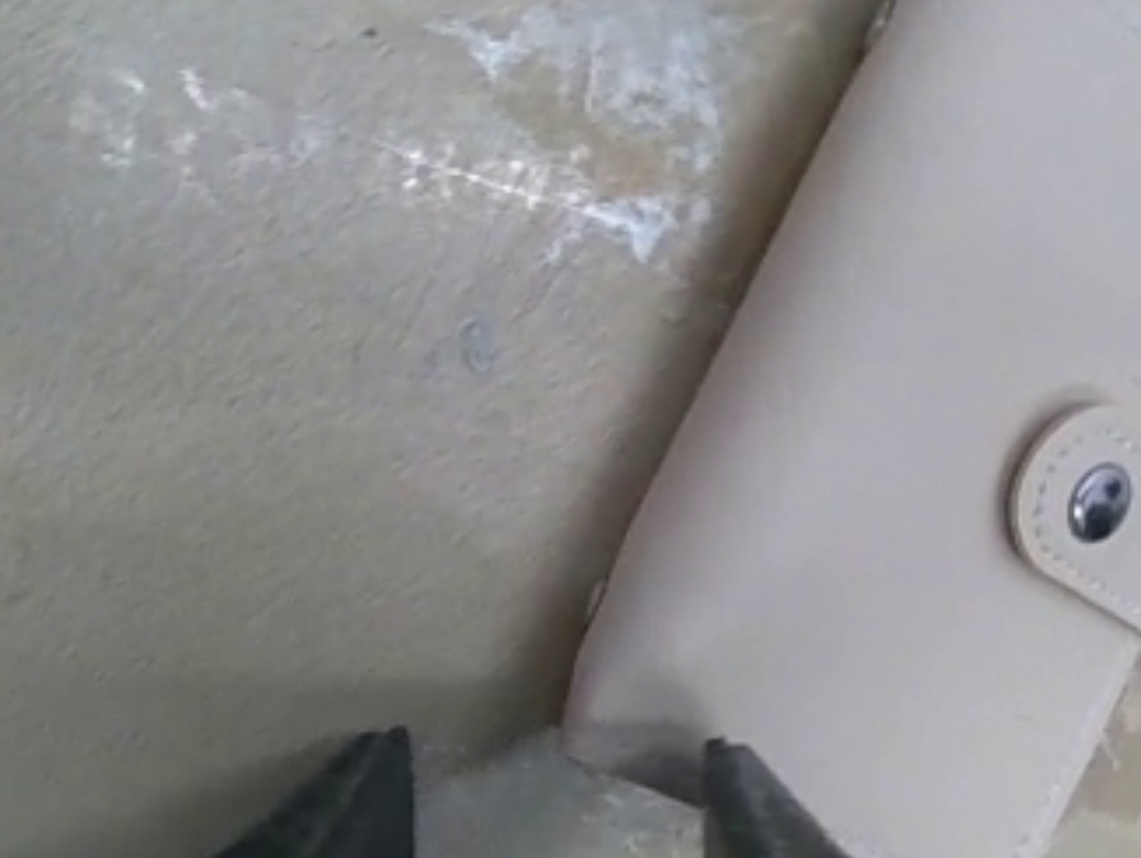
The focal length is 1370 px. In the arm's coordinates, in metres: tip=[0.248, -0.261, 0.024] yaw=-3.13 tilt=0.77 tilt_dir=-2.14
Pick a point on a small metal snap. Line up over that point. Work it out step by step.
Small metal snap: at (1107, 495)
Where the gripper would land: (509, 734)
Offset right in the picture: about 0.069 m
Offset up in the picture: about 0.026 m
Picture right, in the arm's axes = (cos(yaw), sin(yaw)) = (cos(-3.13), sin(-3.13)) = (-1.000, -0.012)
Picture up, in the arm's axes = (-sin(yaw), cos(yaw)) = (0.012, -1.000)
Move = offset right * picture right + offset up * picture up = 0.069 * (-1.000, -0.012) + 0.026 * (0.012, -1.000) = (-0.069, -0.027) m
Target = tip + move = (0.248, -0.261) + (-0.069, -0.027) = (0.179, -0.288) m
Length of the move = sqrt((-0.069)^2 + (-0.027)^2) = 0.074 m
Lined up before the move (within 0.02 m)? 0.074 >= 0.02, so no
